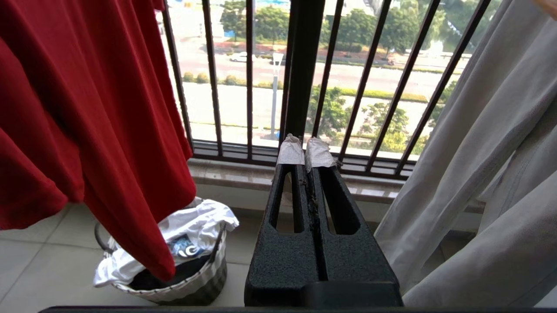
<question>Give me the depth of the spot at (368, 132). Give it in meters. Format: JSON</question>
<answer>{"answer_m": 0.984}</answer>
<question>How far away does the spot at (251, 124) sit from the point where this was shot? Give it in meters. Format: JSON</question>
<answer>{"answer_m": 1.125}</answer>
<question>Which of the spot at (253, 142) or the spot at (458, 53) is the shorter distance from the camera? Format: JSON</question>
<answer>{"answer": "spot at (458, 53)"}</answer>
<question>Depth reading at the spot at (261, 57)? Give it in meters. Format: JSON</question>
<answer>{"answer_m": 0.931}</answer>
